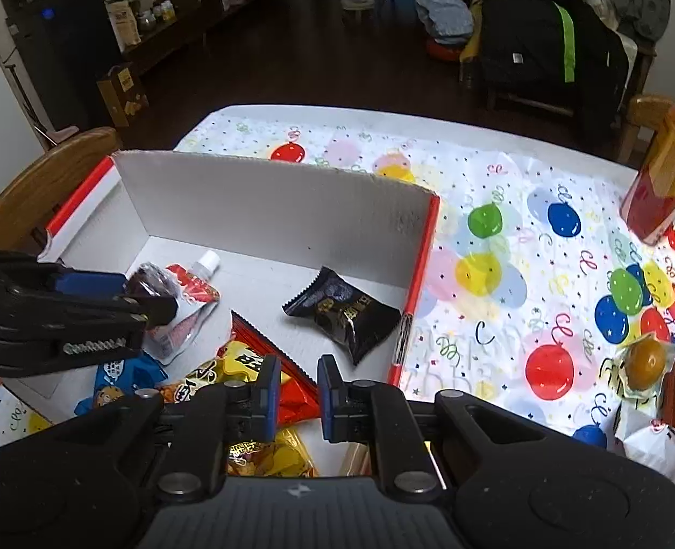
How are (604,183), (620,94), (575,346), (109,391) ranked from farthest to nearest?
(620,94), (604,183), (575,346), (109,391)

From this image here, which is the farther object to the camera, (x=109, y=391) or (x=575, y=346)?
(x=575, y=346)

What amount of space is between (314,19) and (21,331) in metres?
3.326

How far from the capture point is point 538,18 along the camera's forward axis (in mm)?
1271

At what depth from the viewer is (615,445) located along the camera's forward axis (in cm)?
23.4

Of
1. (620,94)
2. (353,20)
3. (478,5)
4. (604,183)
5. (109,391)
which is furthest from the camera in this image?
(353,20)

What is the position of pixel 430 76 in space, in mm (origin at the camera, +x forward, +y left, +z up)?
(2012, -534, 1089)

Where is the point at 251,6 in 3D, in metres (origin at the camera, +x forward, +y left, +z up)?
(3.191, 0.757, 2.567)

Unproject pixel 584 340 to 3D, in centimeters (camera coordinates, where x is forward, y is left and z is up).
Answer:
(29.4, -21.1, -5.6)

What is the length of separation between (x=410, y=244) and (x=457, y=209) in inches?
4.91

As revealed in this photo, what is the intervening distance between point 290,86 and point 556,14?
1419 millimetres

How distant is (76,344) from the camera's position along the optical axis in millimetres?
132

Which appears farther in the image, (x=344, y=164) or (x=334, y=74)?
(x=334, y=74)

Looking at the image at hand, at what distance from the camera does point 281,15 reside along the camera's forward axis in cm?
289.5

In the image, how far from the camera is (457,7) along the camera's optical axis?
1.961 m

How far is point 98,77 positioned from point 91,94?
4.14 inches

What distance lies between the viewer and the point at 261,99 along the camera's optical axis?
195.3 cm

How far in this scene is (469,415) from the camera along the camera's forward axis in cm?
8.1

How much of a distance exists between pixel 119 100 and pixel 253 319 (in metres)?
2.078

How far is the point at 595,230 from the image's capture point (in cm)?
36.6

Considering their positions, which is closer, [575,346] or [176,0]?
[575,346]

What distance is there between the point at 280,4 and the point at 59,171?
3.541m

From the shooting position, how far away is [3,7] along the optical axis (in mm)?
1200
